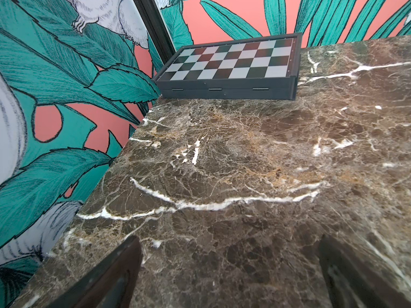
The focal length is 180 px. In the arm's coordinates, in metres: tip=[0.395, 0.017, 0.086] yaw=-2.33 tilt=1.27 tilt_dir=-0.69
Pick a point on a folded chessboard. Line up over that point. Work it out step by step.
Folded chessboard: pixel (231, 65)
Going straight down, the gripper lands at: (248, 276)
Error right in the picture ≈ 0.000 m
Error up in the picture ≈ 0.262 m
Picture right, in the arm's axes = (cos(yaw), sin(yaw)) = (cos(-2.33), sin(-2.33)) = (-0.688, -0.725)
Picture up, in the arm's axes = (-sin(yaw), cos(yaw)) = (0.725, -0.688)
Move = error right · picture right + error up · picture up = 0.000 · (-0.688, -0.725) + 0.262 · (0.725, -0.688) = (0.190, -0.180) m
Target = tip + move = (0.395, 0.017) + (0.190, -0.180) = (0.585, -0.163) m
Distance to move = √(0.190² + (-0.180)²) = 0.262 m
Already lined up (within 0.02 m)? 0.262 ≥ 0.02, so no
